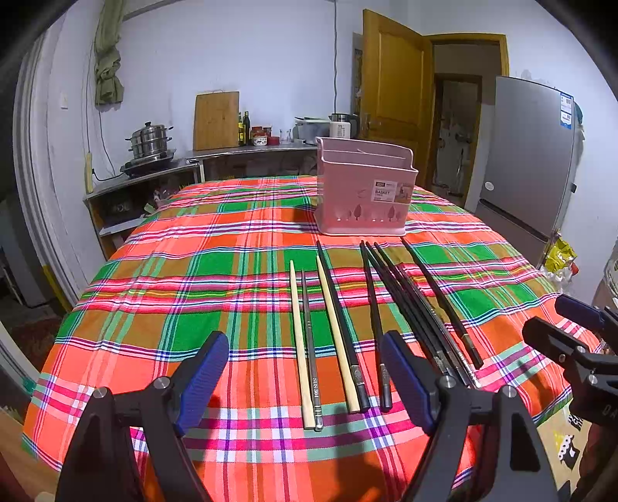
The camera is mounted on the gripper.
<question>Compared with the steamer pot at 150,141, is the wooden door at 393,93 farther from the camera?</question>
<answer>yes</answer>
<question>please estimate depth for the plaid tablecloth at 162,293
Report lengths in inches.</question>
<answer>9.1in</answer>
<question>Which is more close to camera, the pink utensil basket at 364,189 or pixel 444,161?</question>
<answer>the pink utensil basket at 364,189</answer>
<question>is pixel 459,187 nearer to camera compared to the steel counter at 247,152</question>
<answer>no</answer>
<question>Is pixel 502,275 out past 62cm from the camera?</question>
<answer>no</answer>
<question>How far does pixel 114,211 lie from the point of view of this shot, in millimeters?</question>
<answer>1103mm</answer>
